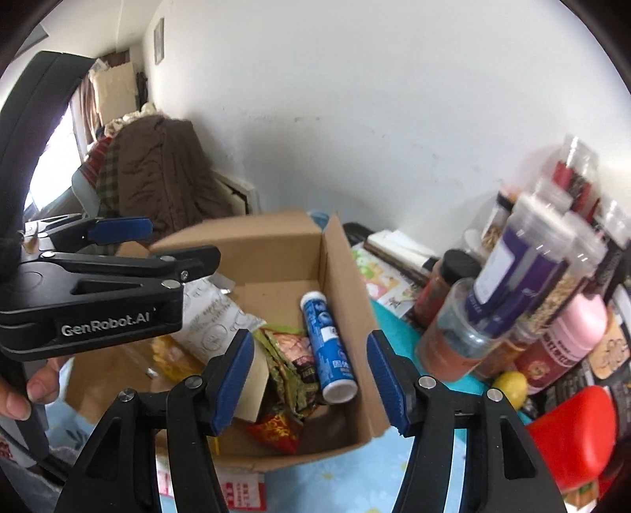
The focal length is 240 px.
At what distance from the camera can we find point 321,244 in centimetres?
30.5

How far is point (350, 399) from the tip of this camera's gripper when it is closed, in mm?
93

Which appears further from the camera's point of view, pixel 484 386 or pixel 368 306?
pixel 484 386

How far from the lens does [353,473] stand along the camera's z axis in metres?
0.175

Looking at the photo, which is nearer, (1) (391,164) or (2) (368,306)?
(2) (368,306)

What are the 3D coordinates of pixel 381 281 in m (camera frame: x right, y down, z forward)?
(0.111, 0.019, 0.376)

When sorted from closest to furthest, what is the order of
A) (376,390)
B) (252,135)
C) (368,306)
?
(376,390), (368,306), (252,135)

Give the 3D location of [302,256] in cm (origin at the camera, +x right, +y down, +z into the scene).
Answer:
(-1.2, -1.7, 31.7)

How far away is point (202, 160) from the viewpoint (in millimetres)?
698

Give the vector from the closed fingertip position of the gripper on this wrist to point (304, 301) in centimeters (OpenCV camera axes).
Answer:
(-0.9, 0.2, 16.5)

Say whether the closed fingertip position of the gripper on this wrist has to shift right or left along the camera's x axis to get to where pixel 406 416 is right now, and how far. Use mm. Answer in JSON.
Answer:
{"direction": "right", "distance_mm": 30}

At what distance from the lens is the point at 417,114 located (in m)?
0.303

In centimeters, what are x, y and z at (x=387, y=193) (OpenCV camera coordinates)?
(14.5, -14.5, 43.3)

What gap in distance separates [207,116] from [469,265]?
110.0cm

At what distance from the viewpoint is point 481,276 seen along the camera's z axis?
17.1 cm

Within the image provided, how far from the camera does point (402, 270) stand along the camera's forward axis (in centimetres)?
38.9

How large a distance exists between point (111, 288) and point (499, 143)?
41.5 centimetres

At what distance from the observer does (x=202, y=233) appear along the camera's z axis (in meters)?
0.314

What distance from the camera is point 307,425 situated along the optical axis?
0.692 feet

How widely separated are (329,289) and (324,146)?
363mm

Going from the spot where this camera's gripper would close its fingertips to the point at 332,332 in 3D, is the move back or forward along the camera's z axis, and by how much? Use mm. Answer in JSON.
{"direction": "forward", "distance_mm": 103}

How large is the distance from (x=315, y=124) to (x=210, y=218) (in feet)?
1.651

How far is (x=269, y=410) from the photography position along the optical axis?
0.669 feet

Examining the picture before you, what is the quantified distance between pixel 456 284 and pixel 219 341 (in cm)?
24.0

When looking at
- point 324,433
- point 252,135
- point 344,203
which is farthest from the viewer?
point 252,135

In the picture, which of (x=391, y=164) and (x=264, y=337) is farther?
(x=391, y=164)

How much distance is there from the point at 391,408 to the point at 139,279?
0.104 metres
